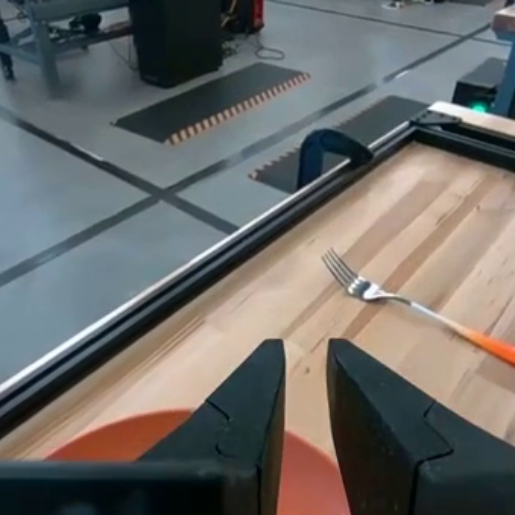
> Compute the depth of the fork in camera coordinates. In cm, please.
Estimated at 47.4 centimetres.
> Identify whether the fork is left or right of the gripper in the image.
From what I can see, right.
